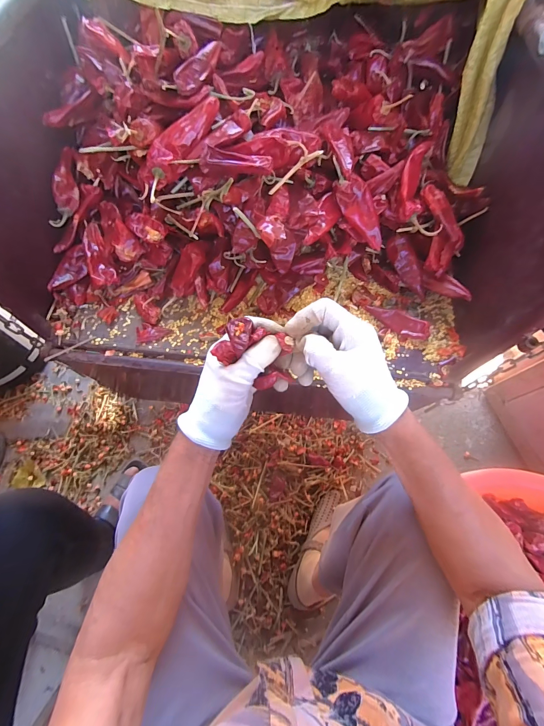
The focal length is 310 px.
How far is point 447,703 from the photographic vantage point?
33.8 centimetres

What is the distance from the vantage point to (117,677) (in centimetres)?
26.3

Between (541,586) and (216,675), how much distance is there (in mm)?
343

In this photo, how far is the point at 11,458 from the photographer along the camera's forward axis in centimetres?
77.0

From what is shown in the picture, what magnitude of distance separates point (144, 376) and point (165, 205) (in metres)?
0.54

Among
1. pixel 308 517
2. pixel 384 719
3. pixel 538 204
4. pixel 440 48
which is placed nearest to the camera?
pixel 384 719

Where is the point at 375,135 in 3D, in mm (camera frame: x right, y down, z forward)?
(127, -281, 388)

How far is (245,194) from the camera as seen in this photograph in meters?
0.37

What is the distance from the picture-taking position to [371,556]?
382 millimetres

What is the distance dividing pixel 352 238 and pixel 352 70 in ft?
0.83

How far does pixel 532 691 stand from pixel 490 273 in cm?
37.7

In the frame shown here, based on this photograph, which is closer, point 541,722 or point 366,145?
point 541,722

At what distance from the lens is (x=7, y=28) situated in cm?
30.3

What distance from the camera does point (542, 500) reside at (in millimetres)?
610

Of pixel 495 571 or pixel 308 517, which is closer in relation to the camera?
pixel 495 571

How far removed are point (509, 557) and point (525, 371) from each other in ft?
1.94

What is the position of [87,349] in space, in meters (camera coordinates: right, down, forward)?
(-0.237, -0.017, 0.405)

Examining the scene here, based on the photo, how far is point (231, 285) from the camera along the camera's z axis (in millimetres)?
418

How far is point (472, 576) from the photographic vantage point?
11.73 inches

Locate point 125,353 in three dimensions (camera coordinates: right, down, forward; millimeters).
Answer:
(-191, -12, 408)

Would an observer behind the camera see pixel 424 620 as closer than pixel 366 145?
Yes

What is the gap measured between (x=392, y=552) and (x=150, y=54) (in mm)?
612

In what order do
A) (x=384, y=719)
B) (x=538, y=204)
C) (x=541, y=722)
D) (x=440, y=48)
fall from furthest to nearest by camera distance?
(x=440, y=48)
(x=538, y=204)
(x=384, y=719)
(x=541, y=722)
